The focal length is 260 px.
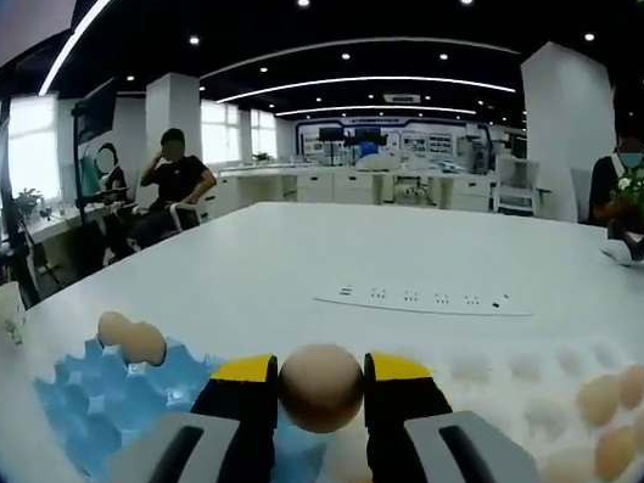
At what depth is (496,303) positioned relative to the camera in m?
0.270

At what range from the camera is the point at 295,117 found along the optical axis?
220.56 inches

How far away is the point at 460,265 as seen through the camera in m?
0.389

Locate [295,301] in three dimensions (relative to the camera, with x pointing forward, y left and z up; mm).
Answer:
(318, 34, -75)

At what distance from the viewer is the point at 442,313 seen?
27.2 cm

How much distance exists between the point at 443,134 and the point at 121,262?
244.22 inches

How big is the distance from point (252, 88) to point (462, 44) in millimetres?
4311

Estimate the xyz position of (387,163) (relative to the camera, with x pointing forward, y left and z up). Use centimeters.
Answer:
(264.0, -71.5, 84.4)

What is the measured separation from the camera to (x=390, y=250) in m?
0.472

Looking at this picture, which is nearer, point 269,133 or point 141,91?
point 141,91

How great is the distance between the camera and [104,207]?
1.384 m

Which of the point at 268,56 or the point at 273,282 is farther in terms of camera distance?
the point at 268,56

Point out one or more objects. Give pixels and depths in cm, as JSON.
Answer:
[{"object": "power strip", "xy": [420, 298], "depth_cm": 30.6}, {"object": "chair", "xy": [184, 217], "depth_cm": 163.2}, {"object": "wide white desk", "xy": [292, 257], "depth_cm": 45.8}]

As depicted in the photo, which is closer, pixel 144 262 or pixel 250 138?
pixel 144 262

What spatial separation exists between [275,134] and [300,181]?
151.31 inches

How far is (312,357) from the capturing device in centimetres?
10.0

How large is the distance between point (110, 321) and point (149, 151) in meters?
4.430

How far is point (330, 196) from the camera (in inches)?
100.96
